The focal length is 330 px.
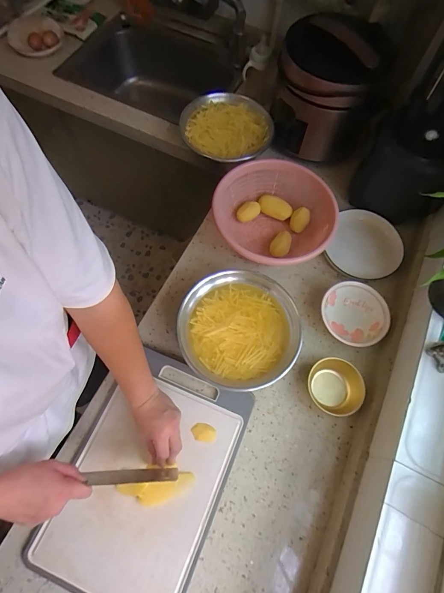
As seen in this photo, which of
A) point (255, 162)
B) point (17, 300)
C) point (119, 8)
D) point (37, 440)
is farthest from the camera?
point (119, 8)

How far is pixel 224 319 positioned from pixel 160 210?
1011 millimetres

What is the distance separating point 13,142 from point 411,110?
750 millimetres

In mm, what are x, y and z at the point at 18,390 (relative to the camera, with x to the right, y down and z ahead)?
(-211, 97, 339)

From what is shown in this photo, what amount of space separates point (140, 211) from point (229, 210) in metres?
0.89

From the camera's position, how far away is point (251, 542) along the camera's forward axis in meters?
0.60

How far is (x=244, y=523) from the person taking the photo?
611 mm

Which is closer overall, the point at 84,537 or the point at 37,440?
the point at 37,440

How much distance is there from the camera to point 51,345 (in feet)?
1.39

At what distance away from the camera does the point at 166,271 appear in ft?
5.25

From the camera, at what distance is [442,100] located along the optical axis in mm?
625

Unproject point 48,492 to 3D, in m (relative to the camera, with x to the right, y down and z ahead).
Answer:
(-0.248, 0.280, 0.469)

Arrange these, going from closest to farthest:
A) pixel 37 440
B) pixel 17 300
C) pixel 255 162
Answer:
pixel 17 300, pixel 37 440, pixel 255 162

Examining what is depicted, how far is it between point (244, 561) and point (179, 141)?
99.2 cm

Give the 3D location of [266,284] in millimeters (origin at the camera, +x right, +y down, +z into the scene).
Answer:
(98, -27, 719)

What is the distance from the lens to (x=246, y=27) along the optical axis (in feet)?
3.49

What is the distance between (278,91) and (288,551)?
1018mm

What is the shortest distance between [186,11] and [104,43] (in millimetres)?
295

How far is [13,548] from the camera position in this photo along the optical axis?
579mm

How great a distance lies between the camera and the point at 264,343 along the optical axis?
69.4cm

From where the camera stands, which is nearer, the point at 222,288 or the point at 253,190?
the point at 222,288

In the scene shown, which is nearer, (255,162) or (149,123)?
(255,162)

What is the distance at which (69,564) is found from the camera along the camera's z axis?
1.878 ft
